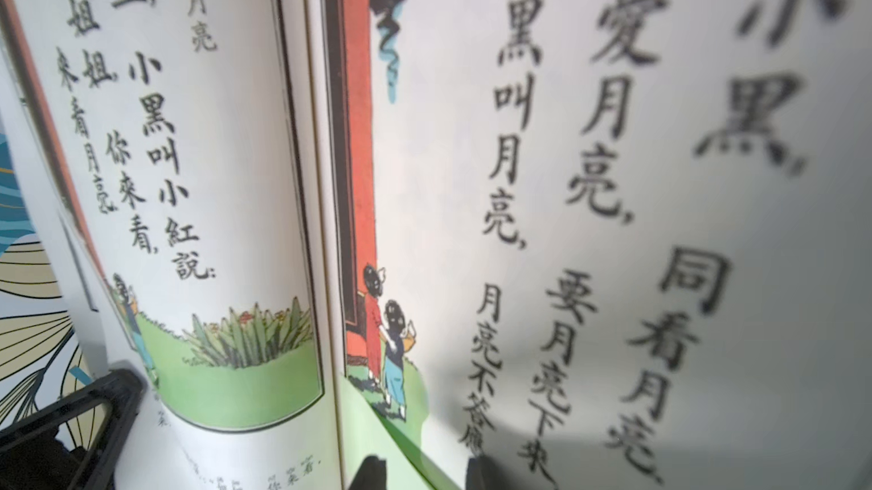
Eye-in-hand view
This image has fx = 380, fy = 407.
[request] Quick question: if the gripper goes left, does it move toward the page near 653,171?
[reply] no
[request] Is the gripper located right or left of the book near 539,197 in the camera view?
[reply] left
